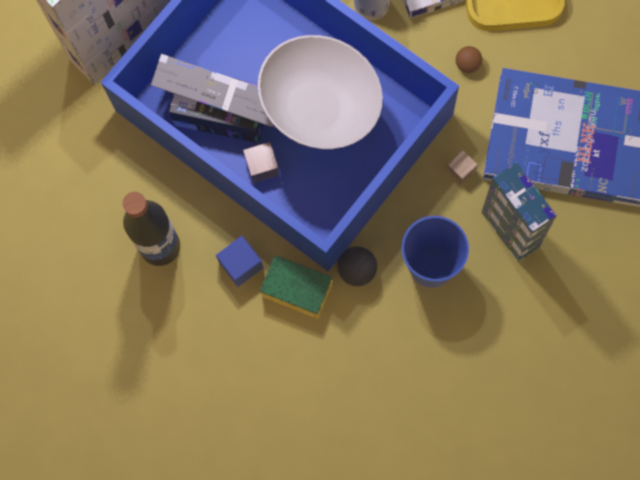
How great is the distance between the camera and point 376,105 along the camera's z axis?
1.895 meters

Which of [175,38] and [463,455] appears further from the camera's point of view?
[175,38]

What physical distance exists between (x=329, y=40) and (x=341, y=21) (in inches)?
2.24

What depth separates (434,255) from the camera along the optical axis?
195.0 centimetres

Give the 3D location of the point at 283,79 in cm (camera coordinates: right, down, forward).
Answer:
(-5.1, -22.5, 191.4)

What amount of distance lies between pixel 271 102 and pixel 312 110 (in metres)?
0.063

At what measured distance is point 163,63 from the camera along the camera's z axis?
193.1 cm

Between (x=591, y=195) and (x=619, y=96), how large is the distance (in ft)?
0.496

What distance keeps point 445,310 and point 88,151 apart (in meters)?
0.572

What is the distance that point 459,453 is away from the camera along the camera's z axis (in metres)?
1.885

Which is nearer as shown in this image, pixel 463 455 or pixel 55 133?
pixel 463 455

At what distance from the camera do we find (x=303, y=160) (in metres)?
1.991

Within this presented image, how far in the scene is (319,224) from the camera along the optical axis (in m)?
1.967

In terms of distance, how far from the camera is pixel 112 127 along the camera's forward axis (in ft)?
6.613

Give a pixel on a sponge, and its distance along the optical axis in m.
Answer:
(296,286), 1.909 m

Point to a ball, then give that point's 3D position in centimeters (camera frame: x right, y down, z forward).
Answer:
(468, 59), at (21.6, -26.3, 198.4)

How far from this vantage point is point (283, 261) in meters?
1.918

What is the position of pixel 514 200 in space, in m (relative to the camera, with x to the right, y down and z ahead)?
(0.255, -0.052, 1.788)
